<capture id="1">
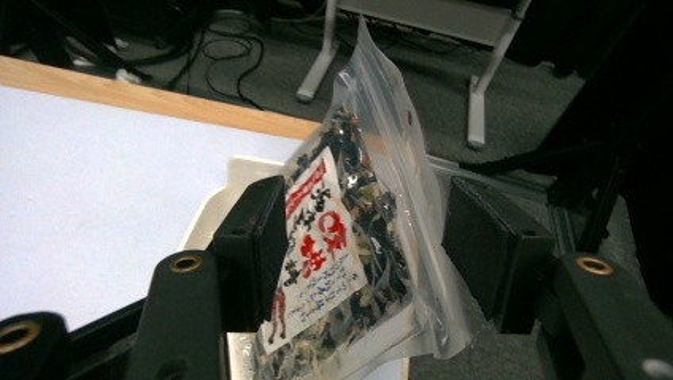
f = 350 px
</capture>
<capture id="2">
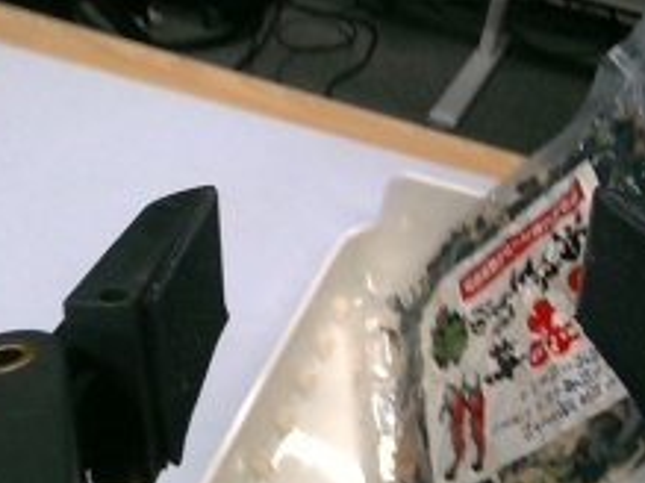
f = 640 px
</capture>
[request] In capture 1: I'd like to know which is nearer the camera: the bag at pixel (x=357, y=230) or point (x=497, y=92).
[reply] The bag at pixel (x=357, y=230) is nearer.
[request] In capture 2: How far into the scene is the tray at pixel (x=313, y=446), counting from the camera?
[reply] Somewhere near 0.33 m.
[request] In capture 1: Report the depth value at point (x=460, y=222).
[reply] Maybe 0.09 m.
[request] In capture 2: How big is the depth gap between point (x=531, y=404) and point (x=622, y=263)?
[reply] About 0.15 m.
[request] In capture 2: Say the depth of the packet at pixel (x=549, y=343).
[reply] Estimated at 0.24 m.
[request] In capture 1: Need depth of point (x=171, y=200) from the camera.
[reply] Point (x=171, y=200) sits about 0.37 m away.
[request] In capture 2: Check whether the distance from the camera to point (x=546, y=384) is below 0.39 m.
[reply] yes
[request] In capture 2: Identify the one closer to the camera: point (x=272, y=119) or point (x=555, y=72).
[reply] point (x=272, y=119)
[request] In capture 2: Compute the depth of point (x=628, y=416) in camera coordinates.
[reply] Point (x=628, y=416) sits about 0.20 m away.
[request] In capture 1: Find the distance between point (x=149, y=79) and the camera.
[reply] That's 1.43 m.
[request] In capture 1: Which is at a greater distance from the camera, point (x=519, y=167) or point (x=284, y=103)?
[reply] point (x=284, y=103)
